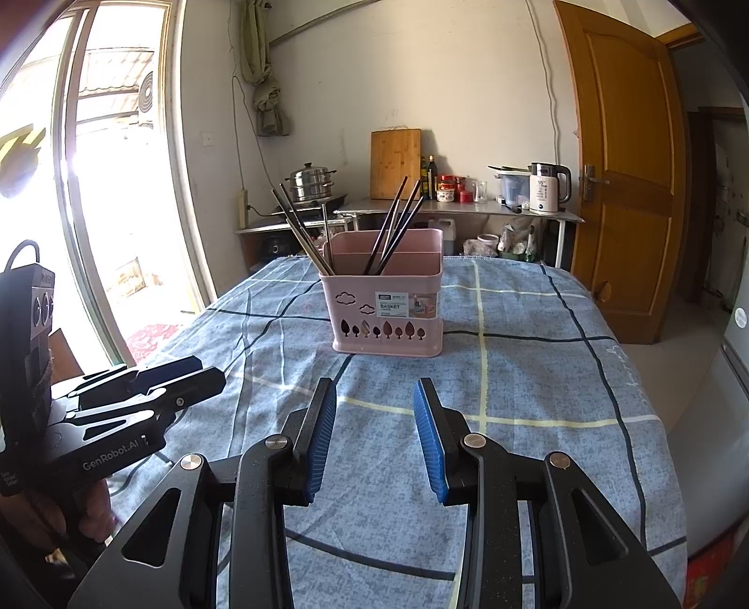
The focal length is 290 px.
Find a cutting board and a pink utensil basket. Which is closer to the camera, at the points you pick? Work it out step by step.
Cutting board: pixel (396, 164), depth ≈ 152.3 cm
Pink utensil basket: pixel (385, 305), depth ≈ 34.1 cm
Comparison: 34.1 < 152.3
Answer: pink utensil basket
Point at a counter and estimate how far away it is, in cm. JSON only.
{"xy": [459, 208], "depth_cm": 126.1}
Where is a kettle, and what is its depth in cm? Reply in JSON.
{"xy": [547, 187], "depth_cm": 100.1}
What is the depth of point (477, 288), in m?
0.515
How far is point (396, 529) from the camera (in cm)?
17.3
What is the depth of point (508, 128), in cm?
126.2
